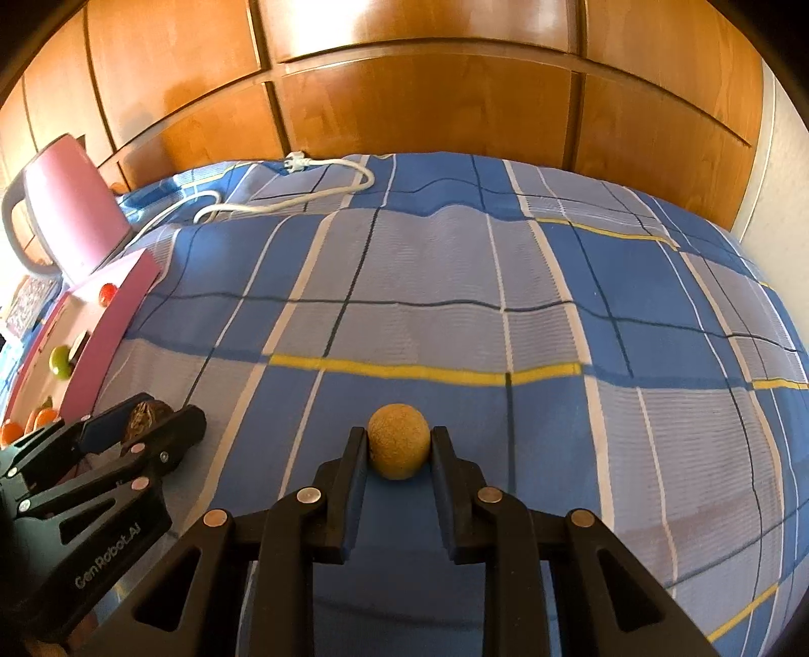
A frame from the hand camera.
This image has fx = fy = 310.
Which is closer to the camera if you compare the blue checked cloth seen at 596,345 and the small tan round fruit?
the small tan round fruit
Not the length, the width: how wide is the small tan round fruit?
22 mm
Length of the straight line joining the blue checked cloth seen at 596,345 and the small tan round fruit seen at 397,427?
119 mm
